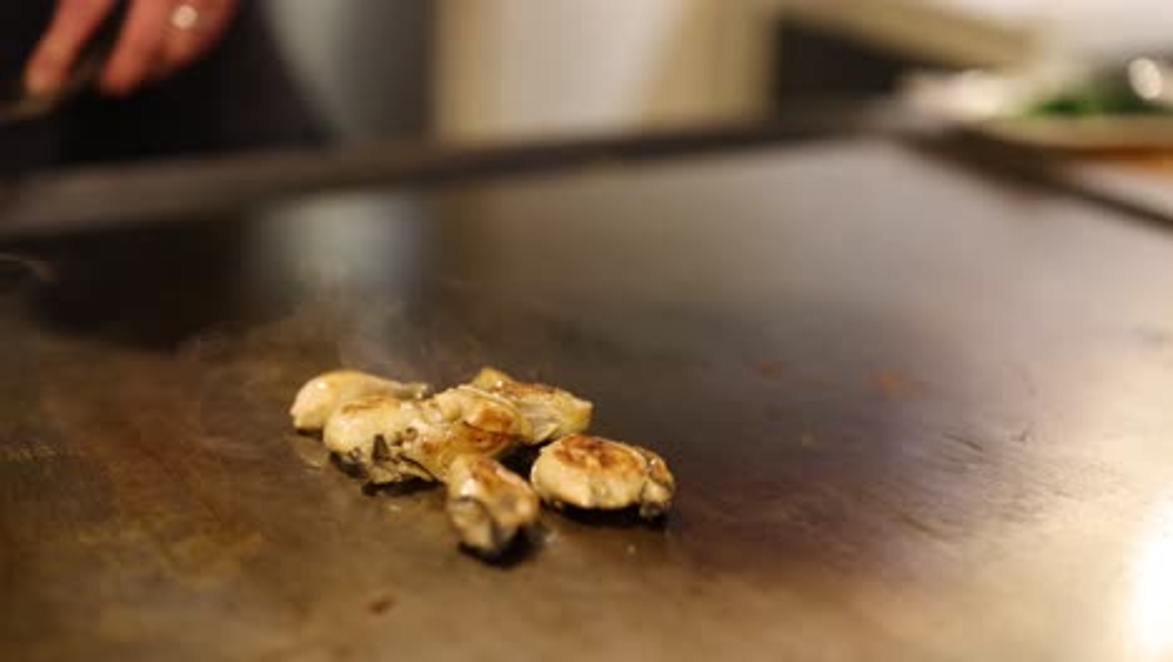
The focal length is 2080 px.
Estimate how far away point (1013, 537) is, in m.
0.67
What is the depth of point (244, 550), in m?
0.64
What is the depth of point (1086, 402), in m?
0.78
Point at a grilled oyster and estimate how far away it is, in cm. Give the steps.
Location: (422, 432)
Opposite edges: (327, 442), (525, 422)
Span in the image = √((525 - 327)² + (442 - 422)²) = 199 px
Actual span ≈ 6.5 cm
Distance from the camera = focal length · actual span / span in the image = 2080 · 6.5 / 199 = 67.9 cm
